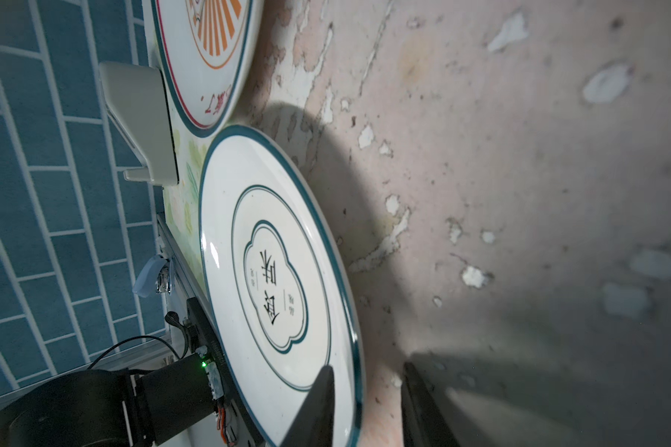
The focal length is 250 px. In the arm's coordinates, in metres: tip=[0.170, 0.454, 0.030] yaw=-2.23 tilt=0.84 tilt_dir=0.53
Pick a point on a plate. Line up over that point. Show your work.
Plate: pixel (274, 272)
Where the gripper would land: (360, 376)
Offset right in the image ≈ -0.076 m
Offset up in the image ≈ 0.018 m
Image right, in the arm's axes = (cos(yaw), sin(yaw)) = (cos(-2.23), sin(-2.23)) = (-0.612, -0.790)
Image up, in the arm's axes = (-sin(yaw), cos(yaw)) = (0.790, -0.612)
Move = offset right × image right + offset up × image up = -0.076 × (-0.612, -0.790) + 0.018 × (0.790, -0.612) = (0.061, 0.049) m
New position = tip + move = (0.170, 0.454) + (0.061, 0.049) = (0.231, 0.503) m
Length of the move = √(0.061² + 0.049²) = 0.078 m
Lined up to begin with (within 0.02 m)? 0.078 ≥ 0.02, so no
